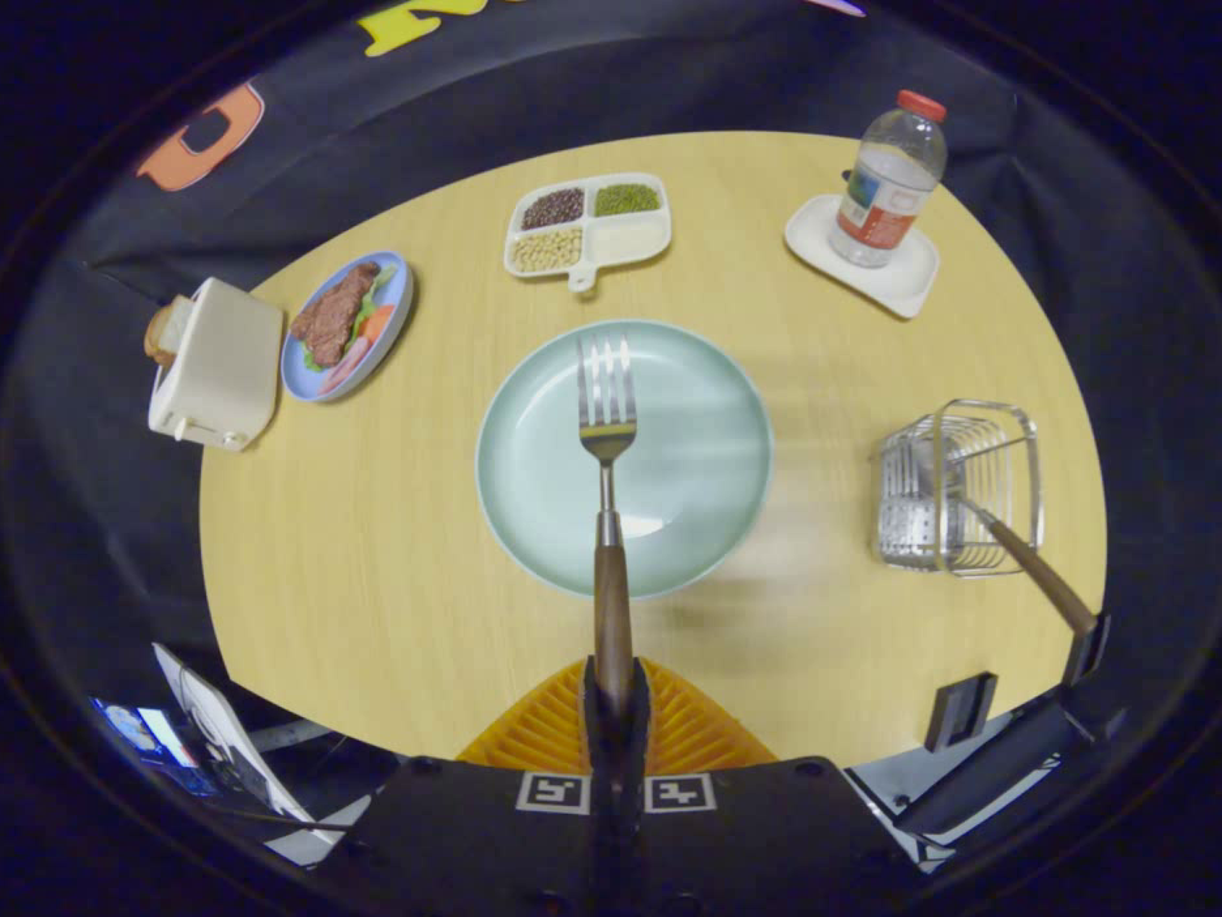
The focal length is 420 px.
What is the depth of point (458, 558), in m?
0.298
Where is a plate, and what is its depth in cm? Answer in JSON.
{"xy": [686, 392], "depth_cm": 28.9}
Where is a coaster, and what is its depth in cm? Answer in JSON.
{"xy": [908, 281], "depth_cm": 27.7}
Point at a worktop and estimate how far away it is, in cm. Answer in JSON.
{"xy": [372, 588], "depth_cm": 30.5}
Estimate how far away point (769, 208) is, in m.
0.324
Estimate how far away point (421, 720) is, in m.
0.277
